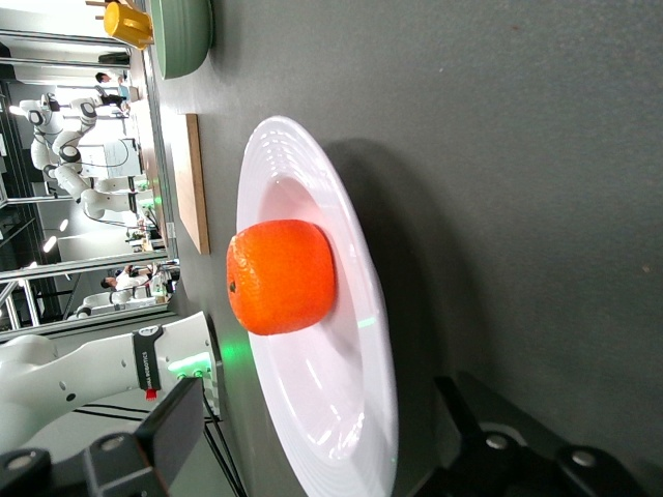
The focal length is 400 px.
[request] How far apart, point to point, are the orange at column 282, row 275 and the spot at pixel column 603, row 340?
1. 104 millimeters
2. 204 millimeters
3. 145 millimeters
4. 287 millimeters
[reply] 3.
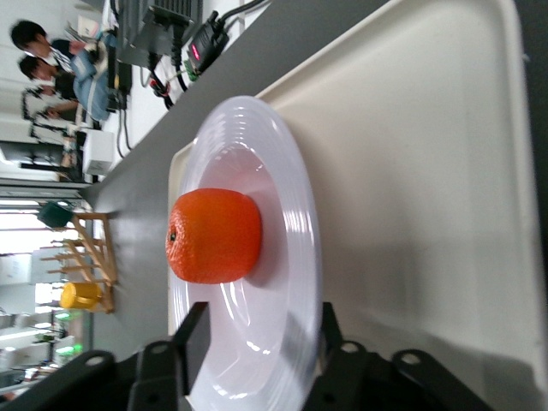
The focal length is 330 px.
[request] How far apart, point to point, are the orange at column 215, row 235 and the spot at pixel column 450, row 158?
1. 264 millimeters
2. 140 millimeters
[reply] 2.
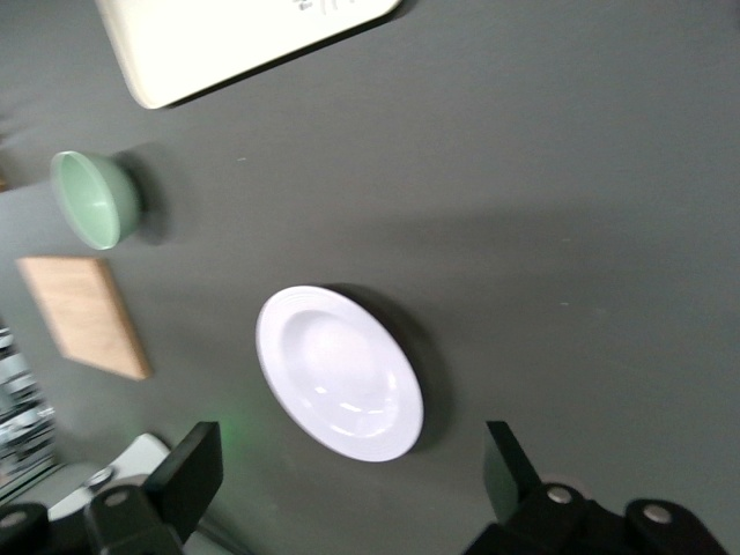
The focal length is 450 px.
[request] How far apart, point to point, are the plate at column 338, row 372 and the spot at pixel column 622, row 44?
1. 401 millimeters
2. 225 millimeters
3. 713 millimeters
[reply] 1.
